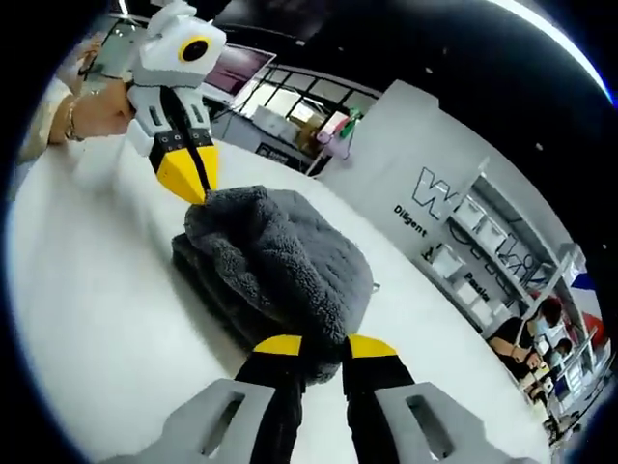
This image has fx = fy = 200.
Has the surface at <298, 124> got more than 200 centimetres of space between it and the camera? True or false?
True.
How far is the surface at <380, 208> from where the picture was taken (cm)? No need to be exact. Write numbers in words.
Two hundred sixty-three centimetres.
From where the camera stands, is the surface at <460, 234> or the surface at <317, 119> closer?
The surface at <460, 234>.
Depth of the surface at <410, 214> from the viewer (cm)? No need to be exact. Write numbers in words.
Two hundred forty-eight centimetres.
